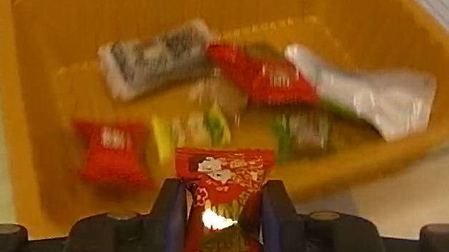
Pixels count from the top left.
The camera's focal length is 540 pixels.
### Sliding a ruler held flat across the picture from its bottom edge upward, which of the red candy packet near (222,240) or the red patterned packet near (269,81) does the ruler reach first?
A: the red candy packet B: the red patterned packet
A

### If the camera were focused on the red patterned packet near (269,81), would switching to the red candy packet near (222,240) mean focusing farther away?
A: no B: yes
A

